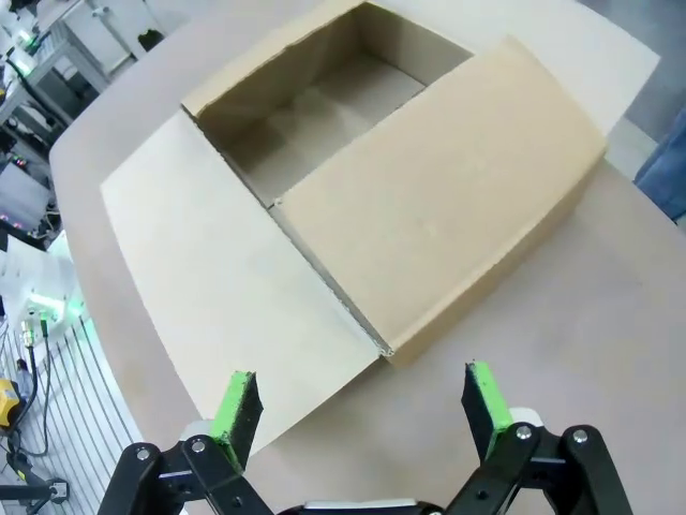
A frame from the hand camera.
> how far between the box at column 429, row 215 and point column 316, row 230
approx. 0.073m
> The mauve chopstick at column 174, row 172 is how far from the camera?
not in view
